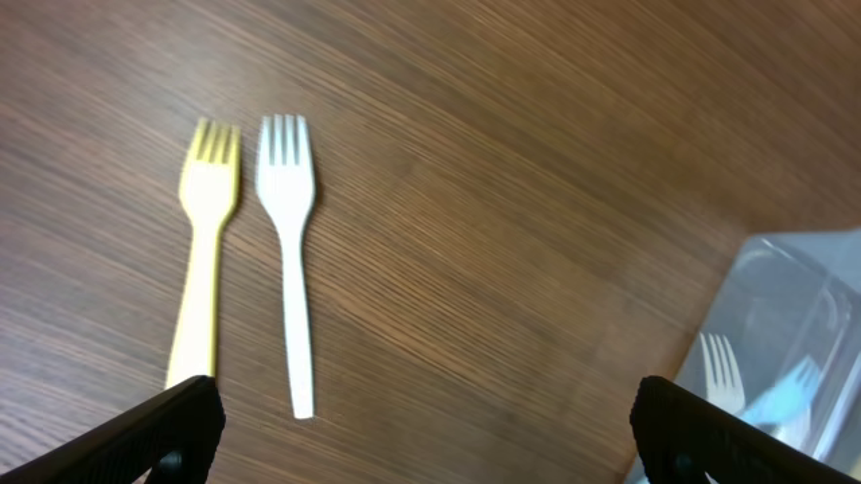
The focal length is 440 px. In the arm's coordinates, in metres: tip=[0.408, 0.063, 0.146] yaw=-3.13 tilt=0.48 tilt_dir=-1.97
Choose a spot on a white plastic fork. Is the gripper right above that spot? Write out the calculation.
White plastic fork: at (724, 389)
Spot straight below the gripper: (373, 296)
Offset right in the picture ~ 0.246 m
Offset up in the picture ~ -0.072 m
Picture right, in the arm's axes = (cos(yaw), sin(yaw)) = (cos(-3.13), sin(-3.13)) = (-1.000, -0.012)
Picture up, in the arm's axes = (-sin(yaw), cos(yaw)) = (0.012, -1.000)
Move = offset right * picture right + offset up * picture up = 0.246 * (-1.000, -0.012) + (-0.072) * (0.012, -1.000) = (-0.247, 0.069) m
New position = tip + move = (0.408, 0.063) + (-0.247, 0.069) = (0.161, 0.132) m
Distance to move = sqrt((-0.247)**2 + 0.069**2) = 0.256 m
Lined up (within 0.02 m)? 0.256 >= 0.02, so no
